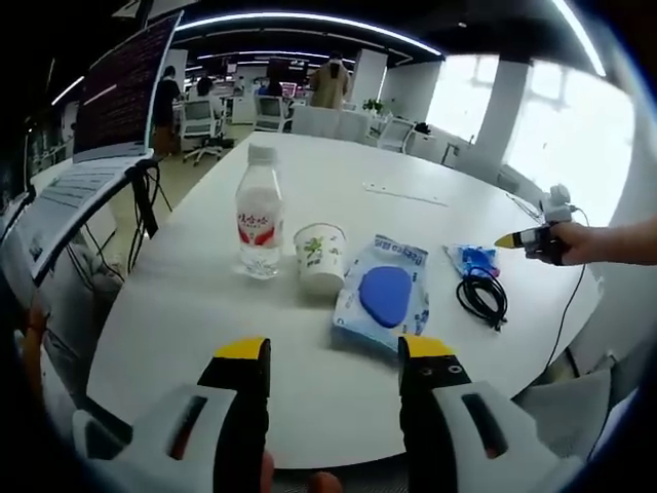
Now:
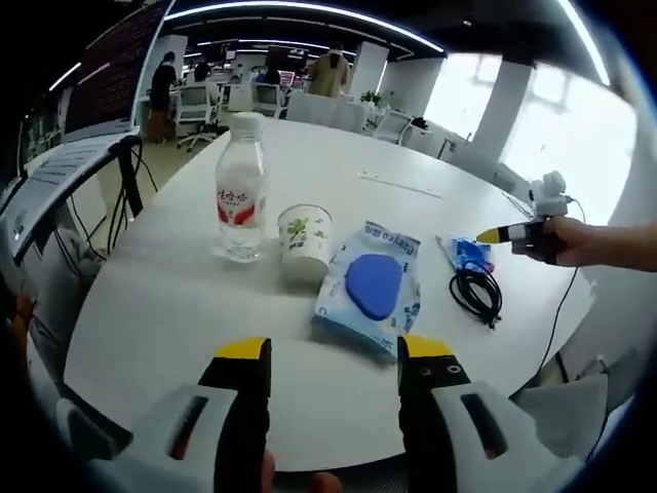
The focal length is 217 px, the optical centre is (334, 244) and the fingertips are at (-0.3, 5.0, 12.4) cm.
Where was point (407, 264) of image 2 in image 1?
[415, 274]
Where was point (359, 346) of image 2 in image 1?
[374, 353]
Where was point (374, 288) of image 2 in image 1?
[385, 298]
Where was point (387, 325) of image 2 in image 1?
[399, 331]
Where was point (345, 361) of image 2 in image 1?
[361, 366]
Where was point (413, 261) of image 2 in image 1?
[421, 271]
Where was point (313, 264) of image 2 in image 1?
[330, 279]
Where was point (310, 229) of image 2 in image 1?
[326, 247]
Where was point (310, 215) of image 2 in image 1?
[325, 233]
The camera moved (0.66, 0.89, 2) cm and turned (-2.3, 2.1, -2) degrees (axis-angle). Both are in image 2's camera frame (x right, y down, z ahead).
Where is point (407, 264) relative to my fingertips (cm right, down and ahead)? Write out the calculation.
In image 1: (415, 274)
Lens distortion: small
Without the rotation = (415, 274) rotated by (2.3, -2.1, 2) degrees = (405, 267)
Shift in y = 267 - 264 = 3 px, too small to triangulate
Depth by eye: about 31.7 cm
Right of the camera: about 11.0 cm
Down from the camera: about 3.0 cm
From the fingertips = (right, down, depth) - fingertips = (11.0, 3.0, 31.7) - (-0.3, 5.0, 12.4) = (11.3, -2.0, 19.3) cm
Between the fingers? no
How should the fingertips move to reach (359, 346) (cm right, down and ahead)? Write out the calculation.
In image 1: (374, 353)
Lens distortion: small
Without the rotation = (374, 353) rotated by (2.3, -2.1, 2) degrees = (362, 343)
Shift in x = 362 - 359 = 3 px, too small to triangulate
Depth by eye: about 21.3 cm
Right of the camera: about 2.7 cm
Down from the camera: about 10.9 cm
From the fingertips = (right, down, depth) - fingertips = (2.7, 10.9, 21.3) - (-0.3, 5.0, 12.4) = (3.0, 5.9, 8.9) cm
Between the fingers? no
